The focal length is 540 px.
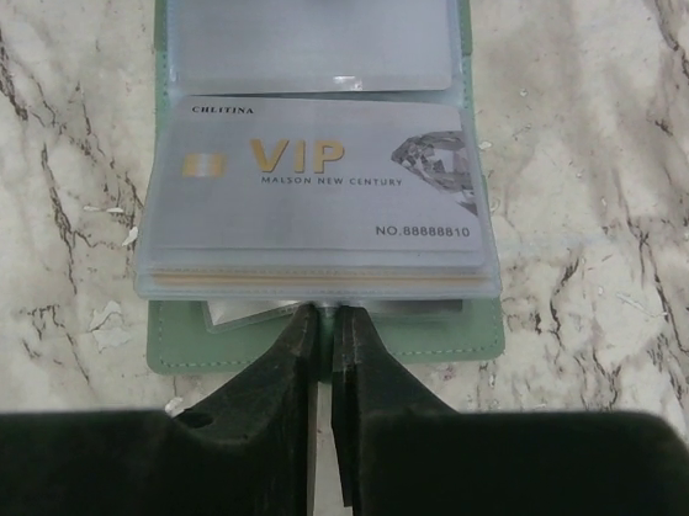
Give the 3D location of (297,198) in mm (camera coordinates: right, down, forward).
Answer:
(-12, -16, 141)

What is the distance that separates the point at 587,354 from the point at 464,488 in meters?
0.17

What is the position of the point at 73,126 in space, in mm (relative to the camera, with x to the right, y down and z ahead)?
(-87, -42, 171)

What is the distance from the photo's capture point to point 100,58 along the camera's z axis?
172mm

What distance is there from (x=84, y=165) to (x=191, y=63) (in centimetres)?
4.8

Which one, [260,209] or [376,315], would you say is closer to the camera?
[260,209]

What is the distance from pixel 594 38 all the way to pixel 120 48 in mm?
163

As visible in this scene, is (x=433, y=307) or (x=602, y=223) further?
(x=602, y=223)

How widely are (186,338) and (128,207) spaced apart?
4.7 cm

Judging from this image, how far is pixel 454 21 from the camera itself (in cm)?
16.9

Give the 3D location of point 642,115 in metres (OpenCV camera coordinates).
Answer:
(0.107, -0.051, 0.187)

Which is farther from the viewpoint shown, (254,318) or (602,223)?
(602,223)

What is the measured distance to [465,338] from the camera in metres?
0.17

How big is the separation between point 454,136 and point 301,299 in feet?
0.21

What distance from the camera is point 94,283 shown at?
0.558 ft

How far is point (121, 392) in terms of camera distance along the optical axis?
17.0 cm

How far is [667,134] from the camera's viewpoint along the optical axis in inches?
7.37

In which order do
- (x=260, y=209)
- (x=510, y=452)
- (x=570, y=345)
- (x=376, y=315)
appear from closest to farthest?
(x=510, y=452) → (x=260, y=209) → (x=376, y=315) → (x=570, y=345)

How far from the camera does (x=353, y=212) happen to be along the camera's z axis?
0.457ft

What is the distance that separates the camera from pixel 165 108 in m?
0.16

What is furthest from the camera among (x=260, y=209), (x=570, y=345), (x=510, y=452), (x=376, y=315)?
(x=570, y=345)

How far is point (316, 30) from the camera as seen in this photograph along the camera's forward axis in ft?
0.54

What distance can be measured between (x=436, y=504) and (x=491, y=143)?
16.7 cm
